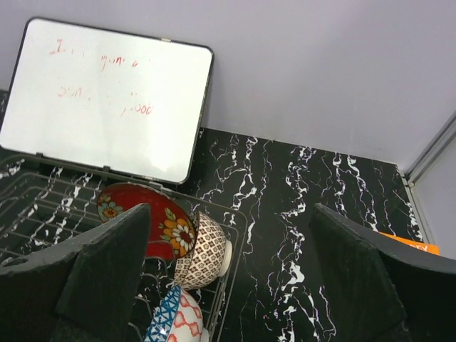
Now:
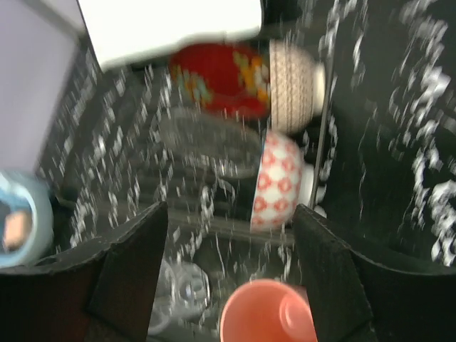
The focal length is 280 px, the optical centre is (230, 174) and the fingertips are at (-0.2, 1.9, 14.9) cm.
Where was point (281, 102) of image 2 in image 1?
[199, 259]
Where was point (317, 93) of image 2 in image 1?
[225, 261]
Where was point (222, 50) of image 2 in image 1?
[158, 201]
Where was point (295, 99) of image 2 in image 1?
[209, 260]
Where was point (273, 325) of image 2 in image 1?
out of view
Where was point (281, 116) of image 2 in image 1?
[195, 271]
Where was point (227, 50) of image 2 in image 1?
[162, 202]
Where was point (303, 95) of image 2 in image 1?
[216, 258]
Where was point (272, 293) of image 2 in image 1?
out of view
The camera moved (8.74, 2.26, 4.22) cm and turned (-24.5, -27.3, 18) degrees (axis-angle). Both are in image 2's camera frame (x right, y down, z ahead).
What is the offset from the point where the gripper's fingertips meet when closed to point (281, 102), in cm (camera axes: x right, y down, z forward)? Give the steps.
In image 1: (199, 259)
Lens distortion: small
With the camera's turn undone = (199, 259) rotated by (24.5, 27.3, -18) degrees = (346, 121)
Shift in x = 346 - 281 = 65 px
Pixels from centre = 346 - 230 = 116 px
Depth = (focal length × move right - pixels from centre × move ahead) / shift = (280 × 8.74 - 116 × 4.22) / 65 = (2447.2 - 489.52) / 65 = 1957.68 / 65 = 30.1 cm
Right of the camera = (x - centre x) × depth / focal length = (281 - 230) × 30.1 / 280 = 5.5 cm
Down from the camera = (y - centre y) × depth / focal length = (102 - 174) × 30.1 / 280 = -7.7 cm
From the fingertips = (right, down, depth) - fingertips = (5.5, -7.7, 30.1) - (-0.2, 1.9, 14.9) = (5.7, -9.6, 15.2) cm
Would the fingertips close on that exact spot? no
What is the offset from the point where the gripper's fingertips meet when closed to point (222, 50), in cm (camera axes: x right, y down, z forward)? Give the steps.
In image 1: (158, 201)
Lens distortion: small
With the camera's turn undone = (158, 201) rotated by (24.5, 27.3, -18) degrees = (286, 78)
Shift in x = 286 - 222 = 64 px
Pixels from centre = 286 - 230 = 56 px
Depth = (focal length × move right - pixels from centre × move ahead) / shift = (280 × 8.74 - 56 × 4.22) / 64 = (2447.2 - 236.32) / 64 = 2210.88 / 64 = 34.5 cm
Right of the camera = (x - centre x) × depth / focal length = (222 - 230) × 34.5 / 280 = -1.0 cm
Down from the camera = (y - centre y) × depth / focal length = (50 - 174) × 34.5 / 280 = -15.3 cm
From the fingertips = (right, down, depth) - fingertips = (-1.0, -15.3, 34.5) - (-0.2, 1.9, 14.9) = (-0.8, -17.2, 19.6) cm
Would the fingertips close on that exact spot? no
